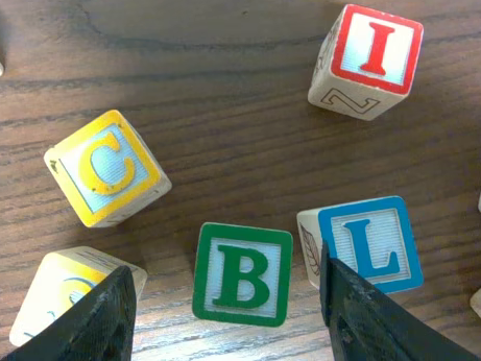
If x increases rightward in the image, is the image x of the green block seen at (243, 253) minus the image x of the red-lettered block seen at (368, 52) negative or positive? negative
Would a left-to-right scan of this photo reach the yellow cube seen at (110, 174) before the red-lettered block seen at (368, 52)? yes
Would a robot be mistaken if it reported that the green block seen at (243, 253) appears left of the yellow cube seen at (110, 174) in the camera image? yes
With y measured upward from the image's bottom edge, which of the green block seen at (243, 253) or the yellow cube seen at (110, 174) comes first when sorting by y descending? the yellow cube
